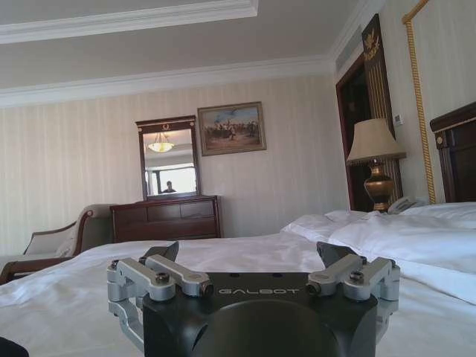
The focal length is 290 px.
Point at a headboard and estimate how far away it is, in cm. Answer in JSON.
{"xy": [454, 128], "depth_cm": 164.3}
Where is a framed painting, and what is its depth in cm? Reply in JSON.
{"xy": [232, 129], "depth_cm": 358.0}
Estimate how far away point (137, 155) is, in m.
3.60
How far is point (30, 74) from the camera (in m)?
3.29
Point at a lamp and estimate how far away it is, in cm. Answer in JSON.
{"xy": [374, 146], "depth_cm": 214.8}
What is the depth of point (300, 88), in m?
3.60
